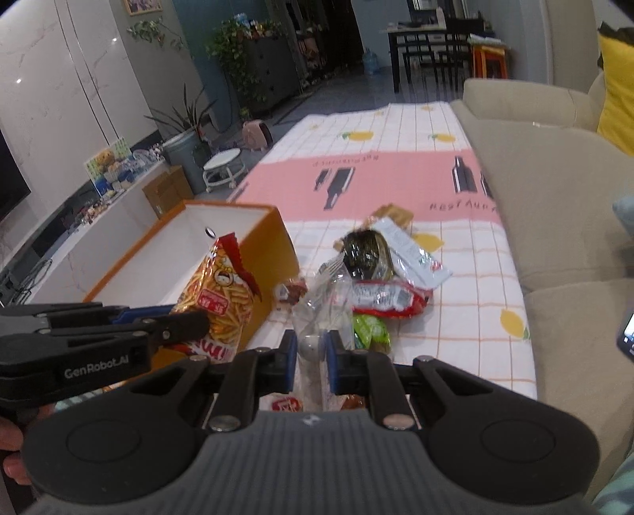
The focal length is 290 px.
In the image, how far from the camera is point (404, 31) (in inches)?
90.39

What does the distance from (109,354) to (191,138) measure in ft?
6.386

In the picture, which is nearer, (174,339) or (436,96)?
(174,339)

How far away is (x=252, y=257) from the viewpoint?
35.2 centimetres

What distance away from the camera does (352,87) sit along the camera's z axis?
336.6 centimetres

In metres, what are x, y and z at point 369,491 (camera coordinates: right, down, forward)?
(0.009, 0.036, 0.037)

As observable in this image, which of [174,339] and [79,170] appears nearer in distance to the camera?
[174,339]

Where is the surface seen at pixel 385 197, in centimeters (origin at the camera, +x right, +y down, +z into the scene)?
(13.7, -13.1, 53.6)

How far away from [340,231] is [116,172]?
1.749m

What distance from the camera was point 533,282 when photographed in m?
0.332

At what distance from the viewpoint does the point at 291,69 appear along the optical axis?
11.003 ft

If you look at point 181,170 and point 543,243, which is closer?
point 543,243

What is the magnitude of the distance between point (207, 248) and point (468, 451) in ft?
1.825

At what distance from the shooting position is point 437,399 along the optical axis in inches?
2.48

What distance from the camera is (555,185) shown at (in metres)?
0.439

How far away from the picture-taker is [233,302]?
0.698 feet

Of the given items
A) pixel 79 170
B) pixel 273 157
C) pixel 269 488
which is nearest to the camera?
pixel 269 488

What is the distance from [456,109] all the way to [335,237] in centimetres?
82.1

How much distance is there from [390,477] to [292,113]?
336.4 cm

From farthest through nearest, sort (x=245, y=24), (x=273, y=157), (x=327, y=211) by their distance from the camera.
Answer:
1. (x=245, y=24)
2. (x=273, y=157)
3. (x=327, y=211)

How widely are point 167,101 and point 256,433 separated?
2638 mm

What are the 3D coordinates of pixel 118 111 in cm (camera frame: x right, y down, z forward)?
(-136.8, -109.9, 154.6)

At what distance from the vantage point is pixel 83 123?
51.40 inches
